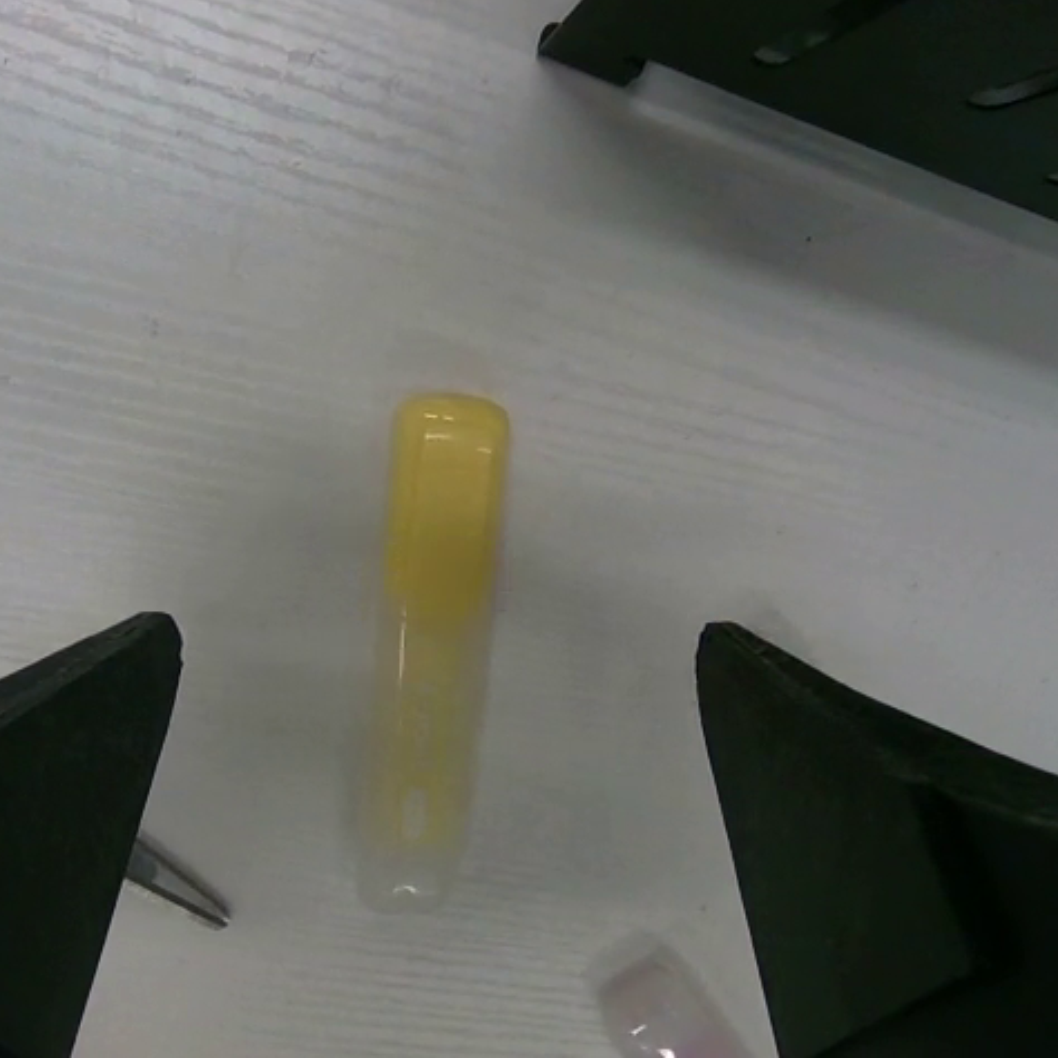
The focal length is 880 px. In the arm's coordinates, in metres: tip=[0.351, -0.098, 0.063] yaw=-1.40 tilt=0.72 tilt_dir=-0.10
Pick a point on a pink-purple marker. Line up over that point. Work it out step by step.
Pink-purple marker: pixel (664, 1012)
Spot straight below the gripper: (398, 581)
Error right in the image ≈ 0.071 m
Error up in the image ≈ -0.125 m
Image right, in the arm's axes = (cos(yaw), sin(yaw)) = (cos(-1.40), sin(-1.40)) = (0.170, -0.985)
Image up, in the arm's axes = (-sin(yaw), cos(yaw)) = (0.985, 0.170)
Move = error right × image right + error up × image up = 0.071 × (0.170, -0.985) + (-0.125) × (0.985, 0.170) = (-0.111, -0.091) m
Goal = tip + move = (0.351, -0.098) + (-0.111, -0.091) = (0.240, -0.189) m
Length of the move = √((-0.111)² + (-0.091)²) = 0.144 m
Lined up before the move (within 0.02 m)? 0.144 ≥ 0.02, so no
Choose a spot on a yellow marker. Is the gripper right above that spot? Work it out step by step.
Yellow marker: pixel (434, 639)
Spot straight below the gripper: (398, 581)
Error right in the image ≈ 0.008 m
Error up in the image ≈ -0.015 m
Image right, in the arm's axes = (cos(yaw), sin(yaw)) = (cos(-1.40), sin(-1.40)) = (0.170, -0.985)
Image up, in the arm's axes = (-sin(yaw), cos(yaw)) = (0.985, 0.170)
Move = error right × image right + error up × image up = 0.008 × (0.170, -0.985) + (-0.015) × (0.985, 0.170) = (-0.013, -0.010) m
Goal = tip + move = (0.351, -0.098) + (-0.013, -0.010) = (0.338, -0.108) m
Length of the move = √((-0.013)² + (-0.010)²) = 0.016 m
Lined up (within 0.02 m)? 0.016 < 0.02, so yes
